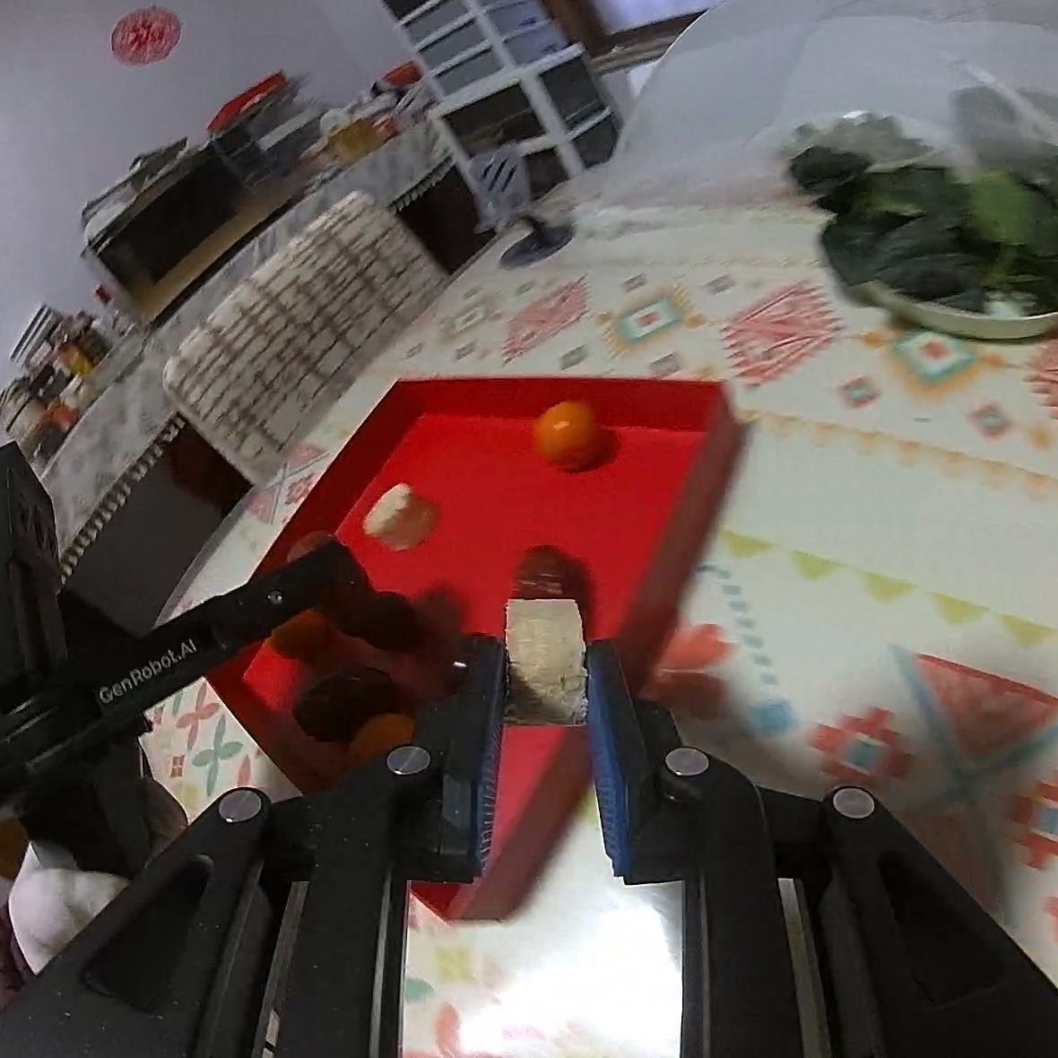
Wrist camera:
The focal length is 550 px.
Quick one: is the orange at (568, 432) under 0.01 metres wide?
Answer: no
Could you tell me how far apart the orange at (568, 432) and the red box at (637, 517) really are? Answer in a sentence.
Answer: It's about 0.051 metres.
I'd like the distance from the camera to the orange at (568, 432). Tell me briefly.
Answer: Roughly 0.253 metres.
